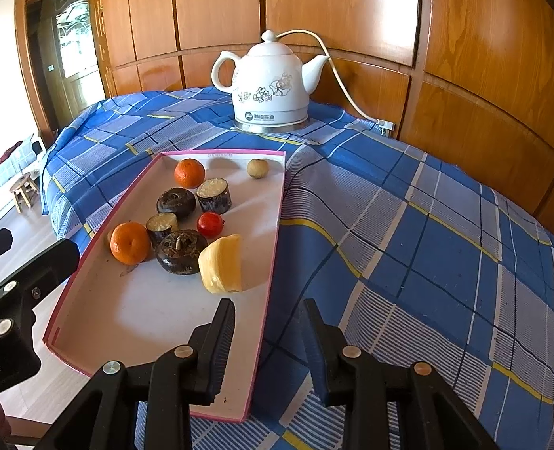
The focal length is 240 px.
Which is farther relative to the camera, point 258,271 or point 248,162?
point 248,162

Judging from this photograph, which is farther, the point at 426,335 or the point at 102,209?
the point at 102,209

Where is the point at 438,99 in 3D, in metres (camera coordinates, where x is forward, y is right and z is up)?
(0.362, 0.326, 0.259)

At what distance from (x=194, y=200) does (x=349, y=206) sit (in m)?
0.181

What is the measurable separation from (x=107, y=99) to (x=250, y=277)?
36.77 inches

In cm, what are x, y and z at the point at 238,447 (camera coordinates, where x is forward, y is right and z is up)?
(11.2, -2.4, -15.0)

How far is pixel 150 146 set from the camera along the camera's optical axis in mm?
411

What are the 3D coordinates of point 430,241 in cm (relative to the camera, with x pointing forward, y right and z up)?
(25.4, 18.7, -1.7)

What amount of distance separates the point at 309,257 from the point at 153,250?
0.512ft

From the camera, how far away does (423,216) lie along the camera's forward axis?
284 millimetres

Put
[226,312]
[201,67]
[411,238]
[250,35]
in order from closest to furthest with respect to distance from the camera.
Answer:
[226,312] → [411,238] → [250,35] → [201,67]

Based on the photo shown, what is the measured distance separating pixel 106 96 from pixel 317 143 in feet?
9.486

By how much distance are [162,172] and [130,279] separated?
18.2 cm

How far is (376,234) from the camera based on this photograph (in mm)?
257

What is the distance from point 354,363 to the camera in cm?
6.8

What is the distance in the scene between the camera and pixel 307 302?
0.362 ft

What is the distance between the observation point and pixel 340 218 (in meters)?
0.267

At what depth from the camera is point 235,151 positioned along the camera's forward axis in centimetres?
31.7

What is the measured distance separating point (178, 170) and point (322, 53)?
0.435 m

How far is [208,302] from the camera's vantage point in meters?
0.190

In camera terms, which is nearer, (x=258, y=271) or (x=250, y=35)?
(x=258, y=271)

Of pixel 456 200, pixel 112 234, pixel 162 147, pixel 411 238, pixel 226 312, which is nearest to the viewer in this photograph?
pixel 226 312

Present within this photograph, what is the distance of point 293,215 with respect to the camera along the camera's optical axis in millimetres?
245
